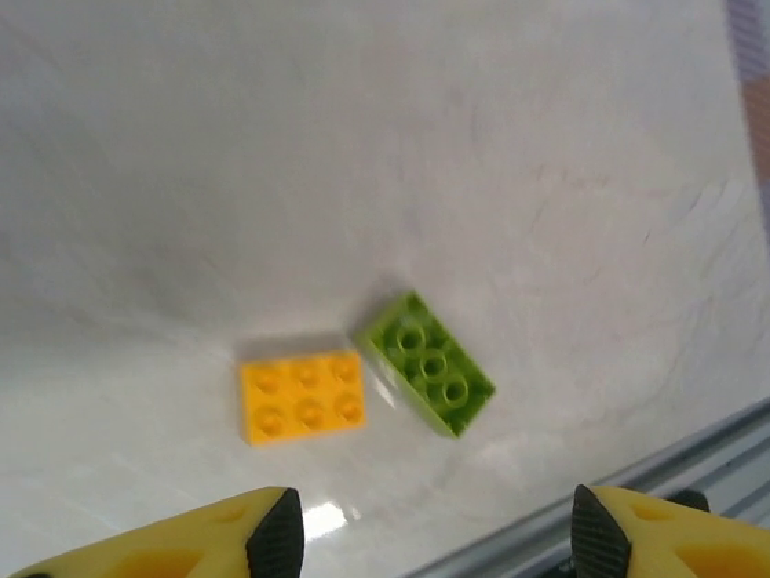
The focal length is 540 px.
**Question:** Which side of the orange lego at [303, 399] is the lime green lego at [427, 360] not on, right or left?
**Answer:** left

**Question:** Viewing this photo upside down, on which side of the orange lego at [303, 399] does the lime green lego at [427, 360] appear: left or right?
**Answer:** left

